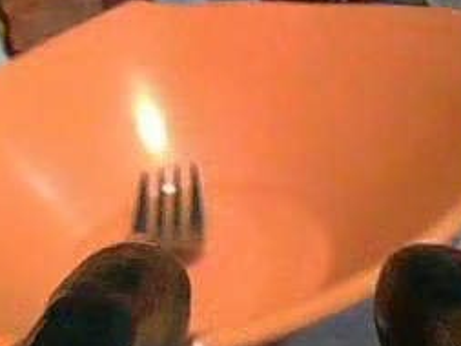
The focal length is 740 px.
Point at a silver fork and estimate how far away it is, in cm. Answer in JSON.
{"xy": [168, 206], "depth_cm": 25.1}
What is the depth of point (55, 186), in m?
0.253
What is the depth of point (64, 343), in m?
0.073
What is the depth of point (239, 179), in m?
0.254
